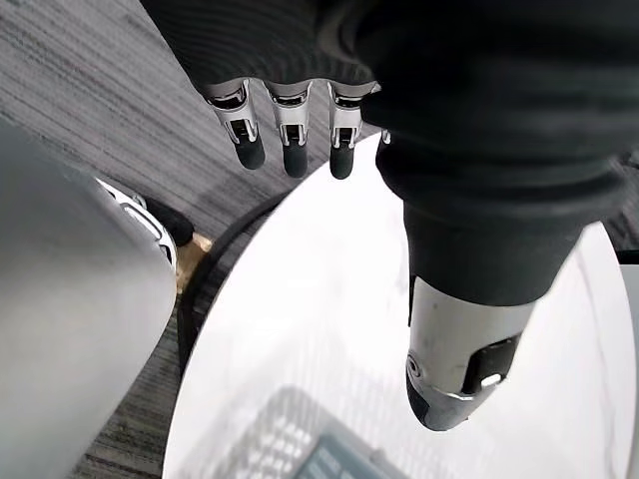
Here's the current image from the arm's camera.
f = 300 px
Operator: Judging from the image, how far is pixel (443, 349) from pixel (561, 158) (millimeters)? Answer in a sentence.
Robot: The direct distance between pixel (443, 349) and pixel (561, 158) works out to 51 millimeters.
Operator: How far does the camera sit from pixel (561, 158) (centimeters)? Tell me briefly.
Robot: Measured from the camera, pixel (561, 158) is 4.8 centimeters away.
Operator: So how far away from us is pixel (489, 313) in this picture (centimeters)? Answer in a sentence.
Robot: From where the picture was taken, pixel (489, 313) is about 6.8 centimeters away.
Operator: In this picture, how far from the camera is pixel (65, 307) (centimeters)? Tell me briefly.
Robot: From the lens, pixel (65, 307) is about 12.9 centimeters away.
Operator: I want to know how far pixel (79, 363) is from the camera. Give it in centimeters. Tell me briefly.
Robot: Measured from the camera, pixel (79, 363) is 13.4 centimeters away.
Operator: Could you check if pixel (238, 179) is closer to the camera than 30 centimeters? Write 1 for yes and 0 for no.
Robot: 0
